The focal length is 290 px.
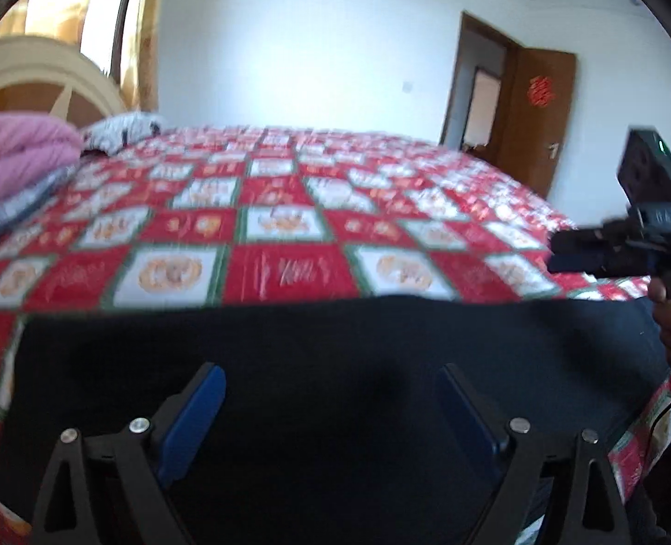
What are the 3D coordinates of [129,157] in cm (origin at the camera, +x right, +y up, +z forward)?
(-52.8, 31.0, 54.8)

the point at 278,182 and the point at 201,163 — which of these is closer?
the point at 278,182

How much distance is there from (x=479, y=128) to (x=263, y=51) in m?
3.56

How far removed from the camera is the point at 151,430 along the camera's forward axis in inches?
2.23

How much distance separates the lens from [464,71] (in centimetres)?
319.7

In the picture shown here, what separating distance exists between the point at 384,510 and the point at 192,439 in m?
0.08

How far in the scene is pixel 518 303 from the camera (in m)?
0.21

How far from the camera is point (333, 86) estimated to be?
1.92 m

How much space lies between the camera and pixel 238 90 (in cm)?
175.2

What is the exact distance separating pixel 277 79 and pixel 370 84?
0.75m

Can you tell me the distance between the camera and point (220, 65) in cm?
158.3

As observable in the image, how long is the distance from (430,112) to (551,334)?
262.2cm

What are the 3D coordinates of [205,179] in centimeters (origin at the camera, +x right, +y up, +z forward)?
(-20.8, 15.4, 40.8)

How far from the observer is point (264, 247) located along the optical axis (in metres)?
0.24

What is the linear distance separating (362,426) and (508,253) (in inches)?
13.03

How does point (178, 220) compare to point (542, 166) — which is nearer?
point (178, 220)

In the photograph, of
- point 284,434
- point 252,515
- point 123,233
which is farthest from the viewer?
point 123,233

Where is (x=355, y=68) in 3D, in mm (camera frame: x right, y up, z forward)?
(170, 1660, 1857)

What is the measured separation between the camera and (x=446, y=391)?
0.300 ft

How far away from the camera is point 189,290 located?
0.18 m

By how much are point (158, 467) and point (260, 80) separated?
7.703 feet

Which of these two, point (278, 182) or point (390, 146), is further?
point (390, 146)

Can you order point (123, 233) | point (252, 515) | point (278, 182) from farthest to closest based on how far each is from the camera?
point (278, 182) → point (123, 233) → point (252, 515)
